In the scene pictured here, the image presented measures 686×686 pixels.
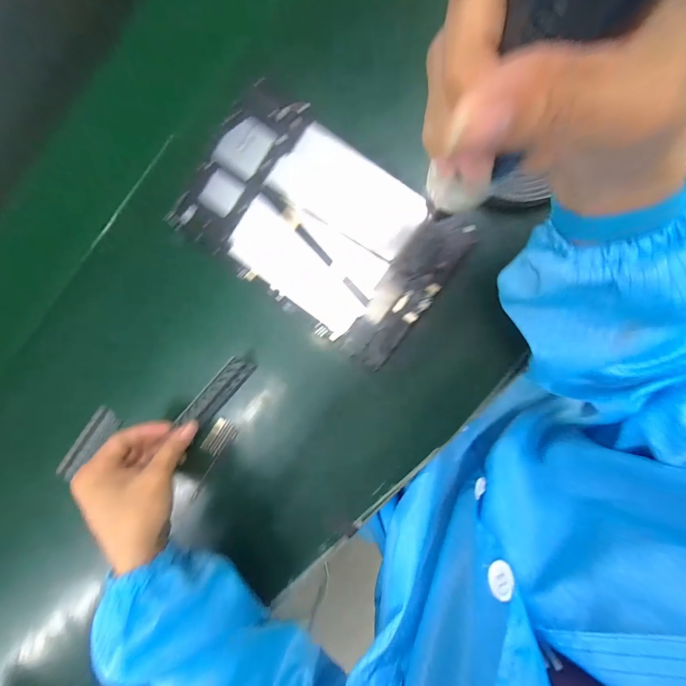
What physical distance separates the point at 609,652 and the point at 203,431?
316 mm

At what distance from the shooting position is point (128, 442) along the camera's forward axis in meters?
0.271

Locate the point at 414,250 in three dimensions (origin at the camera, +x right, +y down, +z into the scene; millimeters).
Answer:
(61, -79, 270)

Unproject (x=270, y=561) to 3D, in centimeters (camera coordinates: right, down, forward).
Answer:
(-7.5, 22.8, 32.8)

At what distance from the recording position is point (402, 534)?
27.1 cm

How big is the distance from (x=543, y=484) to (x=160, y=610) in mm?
300

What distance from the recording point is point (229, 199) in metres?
0.282

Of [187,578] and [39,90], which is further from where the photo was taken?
[39,90]

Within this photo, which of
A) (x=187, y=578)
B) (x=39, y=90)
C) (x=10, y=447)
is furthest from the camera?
(x=10, y=447)

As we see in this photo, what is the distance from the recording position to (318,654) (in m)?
0.293

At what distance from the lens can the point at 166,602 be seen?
22.5 centimetres

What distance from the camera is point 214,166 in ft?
0.930

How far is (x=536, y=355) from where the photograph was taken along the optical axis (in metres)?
0.229

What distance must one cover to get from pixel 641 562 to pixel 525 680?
0.088m

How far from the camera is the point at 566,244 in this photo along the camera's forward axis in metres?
0.178

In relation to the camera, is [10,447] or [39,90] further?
[10,447]

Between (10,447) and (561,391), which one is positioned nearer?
(561,391)

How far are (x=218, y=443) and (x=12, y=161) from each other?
37.0 centimetres

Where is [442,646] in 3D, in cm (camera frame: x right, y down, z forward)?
(6.6, 20.2, 20.8)

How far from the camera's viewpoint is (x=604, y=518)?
8.43 inches

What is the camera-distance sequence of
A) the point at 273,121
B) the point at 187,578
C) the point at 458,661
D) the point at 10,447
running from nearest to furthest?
the point at 458,661, the point at 187,578, the point at 273,121, the point at 10,447

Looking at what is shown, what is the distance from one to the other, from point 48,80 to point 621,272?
1.774 ft

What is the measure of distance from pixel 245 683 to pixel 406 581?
0.504 ft
